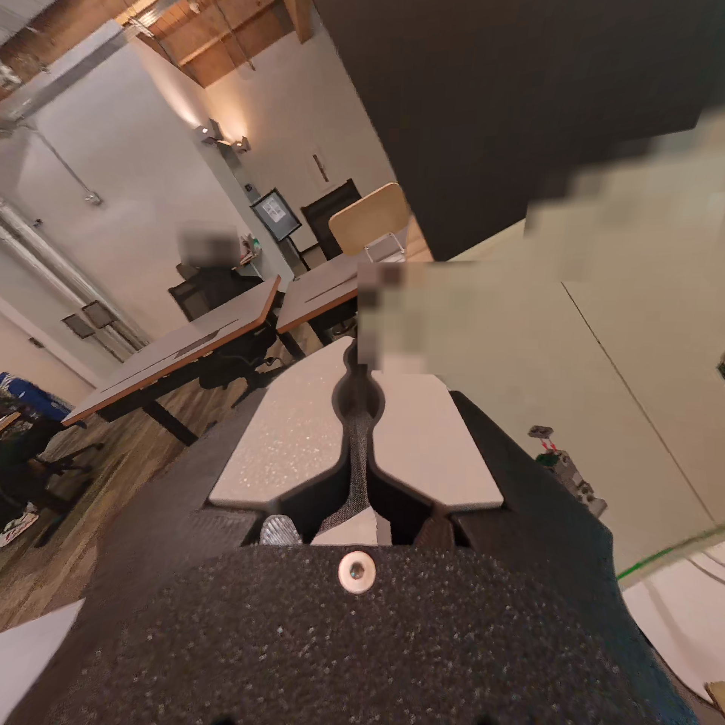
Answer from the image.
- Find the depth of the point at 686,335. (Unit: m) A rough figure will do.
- 0.14 m
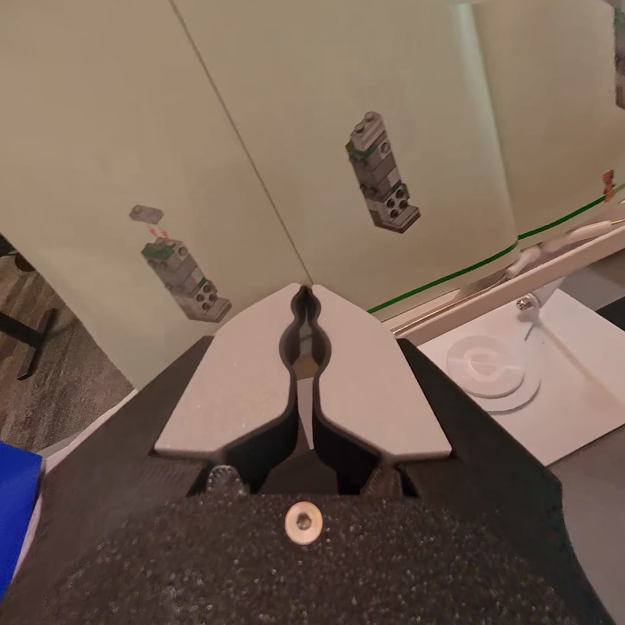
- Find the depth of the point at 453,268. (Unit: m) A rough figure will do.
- 0.14 m
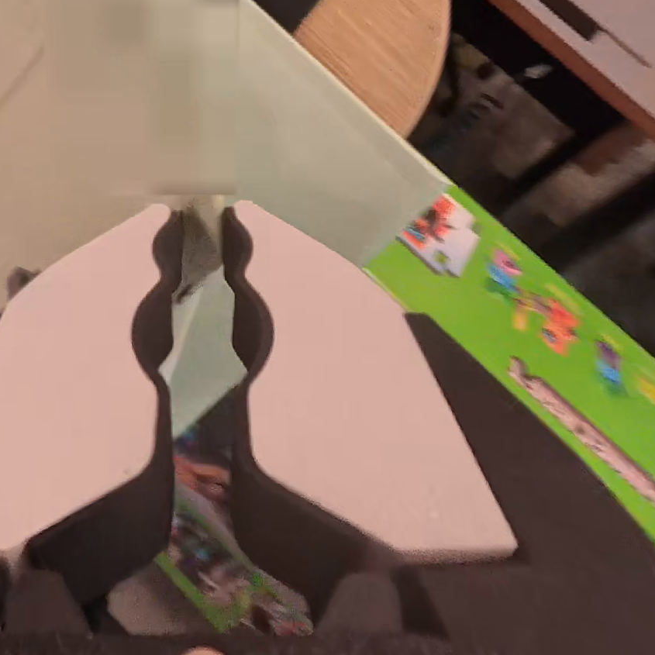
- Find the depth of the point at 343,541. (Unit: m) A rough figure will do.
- 0.07 m
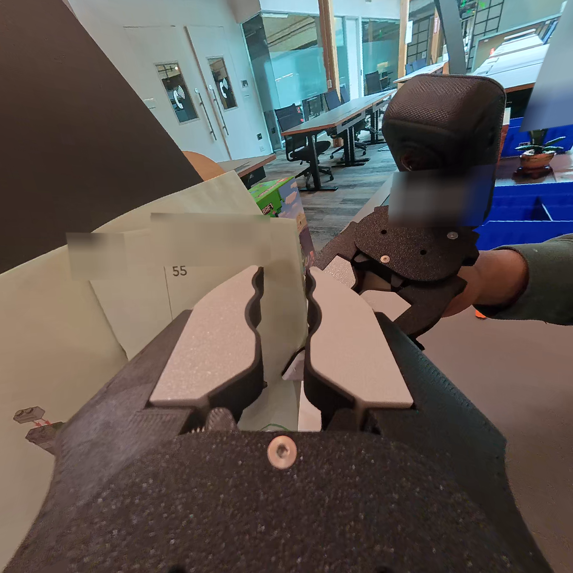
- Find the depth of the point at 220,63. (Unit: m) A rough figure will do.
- 4.55 m
